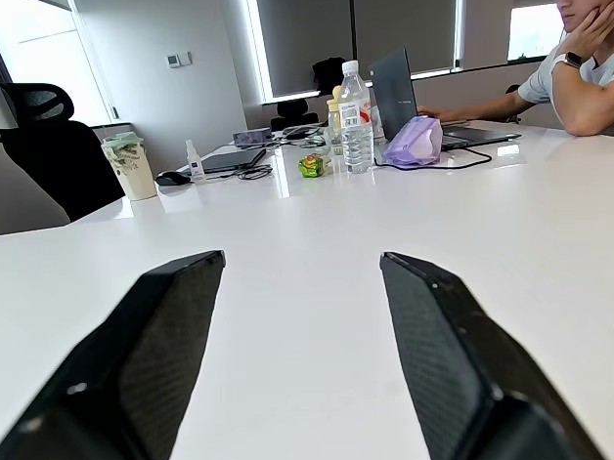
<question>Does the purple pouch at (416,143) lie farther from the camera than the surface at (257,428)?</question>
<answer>yes</answer>
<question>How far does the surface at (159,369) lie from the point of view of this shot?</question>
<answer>2.4 inches</answer>
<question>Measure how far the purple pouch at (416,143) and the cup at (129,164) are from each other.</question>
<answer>25.6 inches</answer>
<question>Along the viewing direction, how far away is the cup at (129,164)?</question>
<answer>28.0 inches</answer>
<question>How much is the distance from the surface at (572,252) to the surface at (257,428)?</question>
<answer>12.8 inches</answer>
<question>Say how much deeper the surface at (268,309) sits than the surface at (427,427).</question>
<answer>8.2 inches</answer>
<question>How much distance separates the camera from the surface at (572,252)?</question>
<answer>11.2 inches</answer>
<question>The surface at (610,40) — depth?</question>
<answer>28.6 inches</answer>
